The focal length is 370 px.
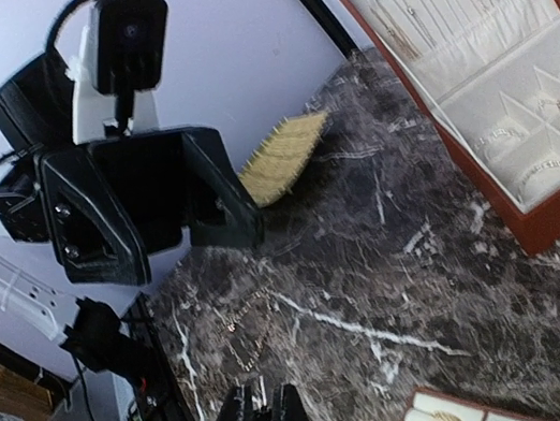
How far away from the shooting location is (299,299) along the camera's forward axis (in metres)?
0.414

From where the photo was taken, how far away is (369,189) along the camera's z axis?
453mm

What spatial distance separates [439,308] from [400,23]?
0.930 ft

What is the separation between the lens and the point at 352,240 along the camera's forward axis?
0.417m

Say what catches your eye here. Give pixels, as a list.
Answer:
- thin chain [246, 334]

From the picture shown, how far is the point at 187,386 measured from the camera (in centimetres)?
43.5

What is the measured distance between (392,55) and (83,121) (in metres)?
0.295

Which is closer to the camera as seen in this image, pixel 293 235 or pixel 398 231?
pixel 398 231

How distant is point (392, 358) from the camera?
0.292 m

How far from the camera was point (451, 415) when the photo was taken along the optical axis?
209 millimetres

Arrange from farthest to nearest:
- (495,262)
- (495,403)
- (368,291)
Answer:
(368,291) → (495,262) → (495,403)

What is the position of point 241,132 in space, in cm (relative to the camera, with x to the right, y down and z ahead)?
(-7.8, -16.0, 74.4)

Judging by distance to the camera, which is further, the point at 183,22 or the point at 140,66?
the point at 183,22

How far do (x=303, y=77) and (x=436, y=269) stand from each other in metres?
0.594

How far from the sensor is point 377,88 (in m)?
0.596

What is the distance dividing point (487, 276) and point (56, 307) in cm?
49.9

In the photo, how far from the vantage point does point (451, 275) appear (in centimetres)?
30.4

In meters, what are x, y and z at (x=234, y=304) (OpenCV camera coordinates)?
(-0.061, 0.127, 0.484)
